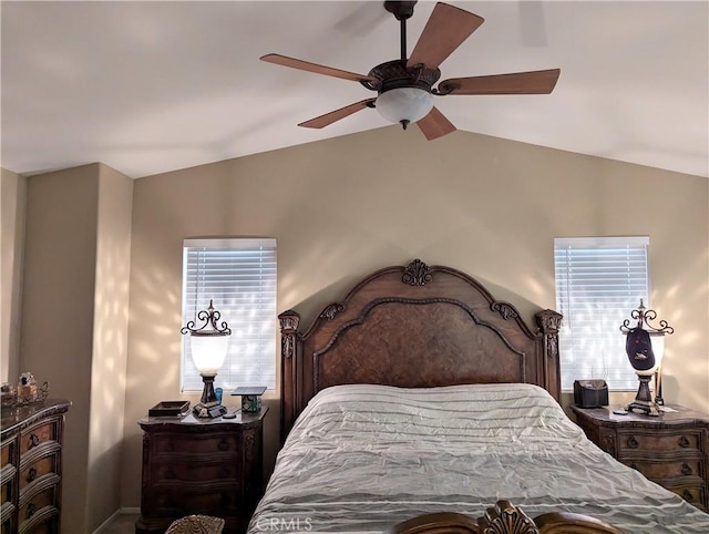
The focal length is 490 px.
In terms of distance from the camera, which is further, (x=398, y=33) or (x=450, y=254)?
(x=450, y=254)

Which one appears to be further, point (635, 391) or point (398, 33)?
point (635, 391)

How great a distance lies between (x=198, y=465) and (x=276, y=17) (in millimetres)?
2595

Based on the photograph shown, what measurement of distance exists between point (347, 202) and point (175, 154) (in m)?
1.27

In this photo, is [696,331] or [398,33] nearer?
[398,33]

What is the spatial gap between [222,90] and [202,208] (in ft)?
4.10

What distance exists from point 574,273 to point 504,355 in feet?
2.77

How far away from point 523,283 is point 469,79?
2.13 m

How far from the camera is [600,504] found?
183 centimetres

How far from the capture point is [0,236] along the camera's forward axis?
3.04m

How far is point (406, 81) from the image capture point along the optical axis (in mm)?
1794

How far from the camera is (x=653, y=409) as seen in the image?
3158mm

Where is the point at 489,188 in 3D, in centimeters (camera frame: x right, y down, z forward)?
(102, -59, 371)

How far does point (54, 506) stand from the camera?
2.60 m

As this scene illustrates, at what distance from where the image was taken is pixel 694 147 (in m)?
3.23

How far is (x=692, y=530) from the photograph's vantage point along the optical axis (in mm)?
1646

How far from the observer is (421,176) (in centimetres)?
373

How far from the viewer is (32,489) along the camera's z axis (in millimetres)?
2406

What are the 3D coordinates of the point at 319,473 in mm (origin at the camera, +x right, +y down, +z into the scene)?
(-156, 922, 2197)

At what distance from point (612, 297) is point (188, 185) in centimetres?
328

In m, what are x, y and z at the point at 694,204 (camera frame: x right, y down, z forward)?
(2.51, -0.46, 3.63)
